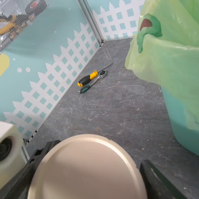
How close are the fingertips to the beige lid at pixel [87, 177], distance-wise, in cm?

1.1 cm

